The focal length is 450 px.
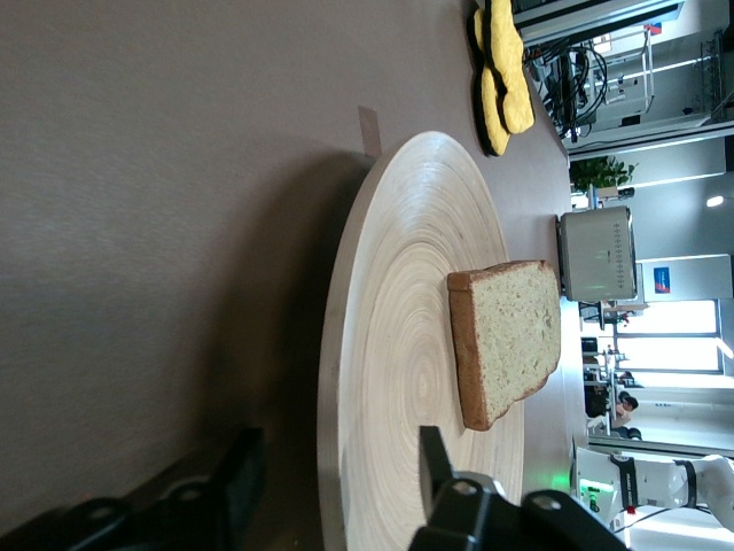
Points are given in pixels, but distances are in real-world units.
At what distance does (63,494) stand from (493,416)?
282 millimetres

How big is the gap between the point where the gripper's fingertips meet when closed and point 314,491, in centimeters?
4.5

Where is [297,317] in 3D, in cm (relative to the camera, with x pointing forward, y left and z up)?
(19.1, 3.1, -1.6)

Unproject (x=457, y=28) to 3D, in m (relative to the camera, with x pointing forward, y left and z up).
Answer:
(0.447, -0.087, 0.255)

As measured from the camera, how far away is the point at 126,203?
0.125 m

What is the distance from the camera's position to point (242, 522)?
13.2cm

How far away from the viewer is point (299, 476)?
7.32 inches

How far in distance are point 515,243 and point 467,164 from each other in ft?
1.280

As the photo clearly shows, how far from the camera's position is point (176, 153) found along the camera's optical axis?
141 millimetres

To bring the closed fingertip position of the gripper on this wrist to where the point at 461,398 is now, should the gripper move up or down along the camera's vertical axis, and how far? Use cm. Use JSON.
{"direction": "down", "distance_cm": 2.5}

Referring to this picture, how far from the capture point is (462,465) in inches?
12.72

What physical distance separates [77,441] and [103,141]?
7.8 cm

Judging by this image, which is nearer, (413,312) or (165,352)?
(165,352)

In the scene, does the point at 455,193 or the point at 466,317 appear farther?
the point at 466,317

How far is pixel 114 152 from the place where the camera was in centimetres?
12.2

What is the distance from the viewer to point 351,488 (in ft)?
0.569

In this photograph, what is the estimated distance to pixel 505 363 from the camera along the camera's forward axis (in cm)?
34.0

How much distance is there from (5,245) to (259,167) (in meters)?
0.093

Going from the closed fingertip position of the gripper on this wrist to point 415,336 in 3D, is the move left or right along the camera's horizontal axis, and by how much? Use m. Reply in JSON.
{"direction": "right", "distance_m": 0.038}

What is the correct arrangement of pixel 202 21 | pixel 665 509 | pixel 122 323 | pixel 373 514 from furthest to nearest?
pixel 665 509 → pixel 373 514 → pixel 202 21 → pixel 122 323

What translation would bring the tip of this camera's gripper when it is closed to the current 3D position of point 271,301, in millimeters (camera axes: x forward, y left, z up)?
(13, 29, 54)

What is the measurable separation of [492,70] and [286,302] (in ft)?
1.443

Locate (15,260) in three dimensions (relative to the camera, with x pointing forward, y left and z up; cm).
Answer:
(10.0, 8.1, 0.5)

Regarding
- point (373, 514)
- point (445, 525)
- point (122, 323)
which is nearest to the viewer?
point (445, 525)

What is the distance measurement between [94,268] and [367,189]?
0.314ft

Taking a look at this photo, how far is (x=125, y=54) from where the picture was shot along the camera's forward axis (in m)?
0.127

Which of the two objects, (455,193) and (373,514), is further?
(455,193)
